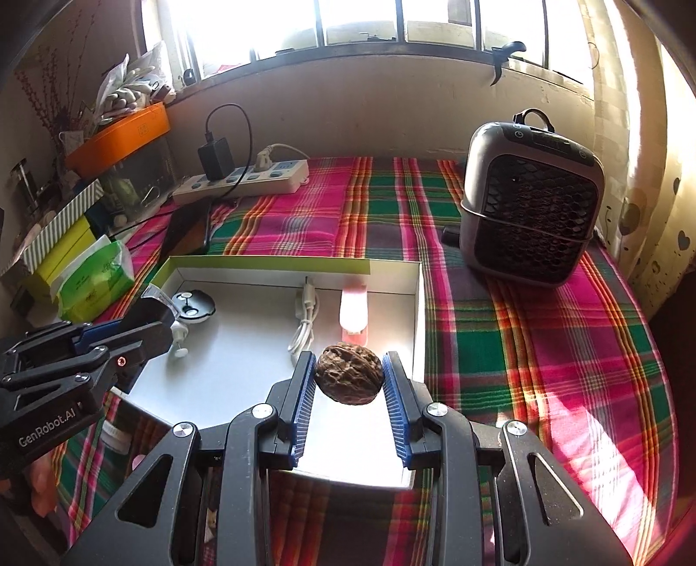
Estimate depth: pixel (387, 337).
About 188mm
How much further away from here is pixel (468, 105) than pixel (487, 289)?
About 143mm
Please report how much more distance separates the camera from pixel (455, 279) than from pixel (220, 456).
About 159mm
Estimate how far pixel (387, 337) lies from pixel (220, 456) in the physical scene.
About 143mm
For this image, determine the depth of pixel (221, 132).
About 452mm
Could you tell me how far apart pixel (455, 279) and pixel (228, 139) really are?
About 526mm
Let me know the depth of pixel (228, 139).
About 463mm
